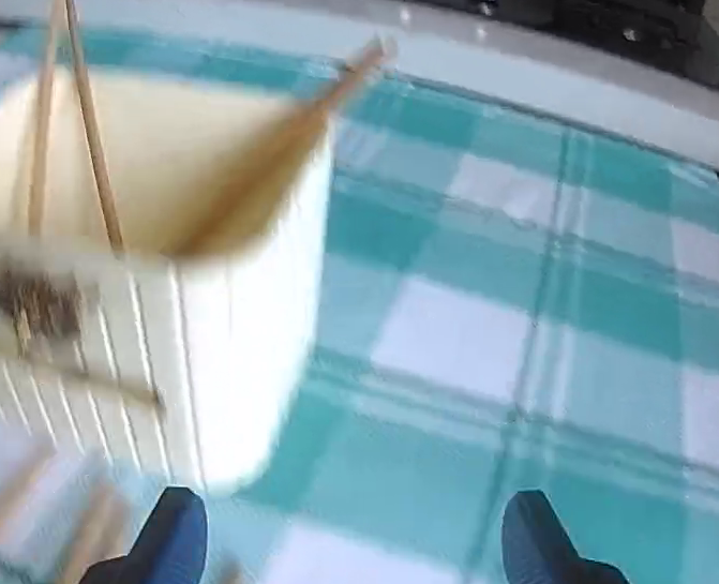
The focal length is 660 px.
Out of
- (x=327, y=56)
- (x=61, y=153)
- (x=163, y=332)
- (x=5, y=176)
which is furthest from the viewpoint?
(x=327, y=56)

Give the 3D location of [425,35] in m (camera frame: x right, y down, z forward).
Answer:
(0.057, -0.221, 0.537)

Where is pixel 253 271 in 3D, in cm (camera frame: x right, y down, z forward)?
(-3.1, -0.6, 19.1)

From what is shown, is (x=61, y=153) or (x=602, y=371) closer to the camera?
(x=61, y=153)

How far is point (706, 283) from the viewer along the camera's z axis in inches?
15.93

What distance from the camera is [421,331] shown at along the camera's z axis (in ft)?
1.114

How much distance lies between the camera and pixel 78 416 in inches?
9.45

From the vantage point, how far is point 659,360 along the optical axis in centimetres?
34.3

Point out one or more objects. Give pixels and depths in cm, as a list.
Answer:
- cream ribbed square utensil holder (150, 314): 19.1 cm

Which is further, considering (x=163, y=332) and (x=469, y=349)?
(x=469, y=349)

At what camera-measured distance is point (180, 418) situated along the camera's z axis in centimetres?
22.4

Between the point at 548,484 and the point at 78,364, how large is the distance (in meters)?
0.201

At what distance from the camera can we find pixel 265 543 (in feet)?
0.794

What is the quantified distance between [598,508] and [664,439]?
0.200ft

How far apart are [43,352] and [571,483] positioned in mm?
227

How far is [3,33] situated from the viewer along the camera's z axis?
65.1 centimetres

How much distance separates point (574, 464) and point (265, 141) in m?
0.199

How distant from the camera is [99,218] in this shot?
294mm
